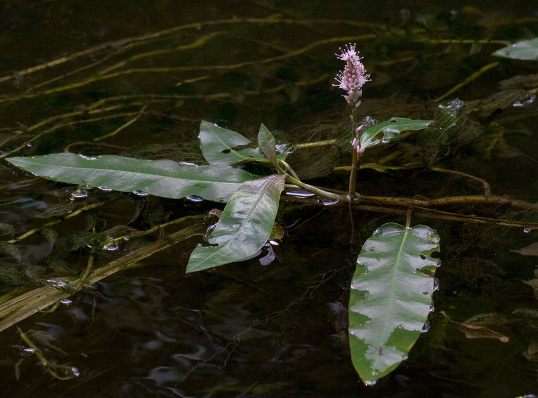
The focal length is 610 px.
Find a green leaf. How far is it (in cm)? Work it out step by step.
Position in the image: (137, 175)
Edges: (8, 160), (256, 176)
Apparent size = sqrt((256 - 8)**2 + (176 - 160)**2) = 249 px
Actual size ~ 11.2 cm
Depth = focal length * actual size / apparent size = 610 * 11.2 / 249 = 27.4 cm
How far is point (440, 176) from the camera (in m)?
0.312
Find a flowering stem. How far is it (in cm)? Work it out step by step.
Position in the image: (354, 159)
Edges: (352, 201), (355, 108)
Apparent size = sqrt((355 - 352)**2 + (201 - 108)**2) = 93 px
Actual size ~ 4.1 cm
Depth = focal length * actual size / apparent size = 610 * 4.1 / 93 = 26.9 cm
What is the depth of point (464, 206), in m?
0.289
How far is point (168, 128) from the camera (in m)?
0.361
